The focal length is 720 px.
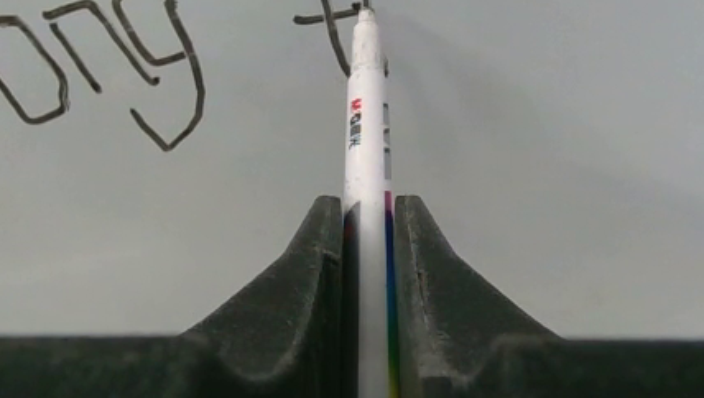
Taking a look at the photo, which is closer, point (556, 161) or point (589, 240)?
point (556, 161)

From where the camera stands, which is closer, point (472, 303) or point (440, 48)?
point (472, 303)

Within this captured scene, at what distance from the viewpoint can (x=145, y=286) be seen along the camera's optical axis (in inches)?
11.48

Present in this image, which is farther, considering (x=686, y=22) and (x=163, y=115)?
(x=163, y=115)

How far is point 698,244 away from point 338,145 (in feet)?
0.506

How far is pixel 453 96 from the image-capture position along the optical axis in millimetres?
232

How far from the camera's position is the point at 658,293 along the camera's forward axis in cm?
30.6

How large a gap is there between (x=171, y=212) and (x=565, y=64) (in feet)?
0.486

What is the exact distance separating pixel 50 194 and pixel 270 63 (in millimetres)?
98

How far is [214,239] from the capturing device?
0.274 m

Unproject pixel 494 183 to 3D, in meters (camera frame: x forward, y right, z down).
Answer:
(0.259, 0.052, -0.006)

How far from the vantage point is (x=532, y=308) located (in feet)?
1.011

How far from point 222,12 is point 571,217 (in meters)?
0.151

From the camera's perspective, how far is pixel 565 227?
276 mm

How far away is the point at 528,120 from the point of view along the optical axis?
0.787ft

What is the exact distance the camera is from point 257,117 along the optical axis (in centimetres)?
23.7

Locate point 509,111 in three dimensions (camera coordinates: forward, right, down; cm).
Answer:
(23.7, 5.3, -3.0)
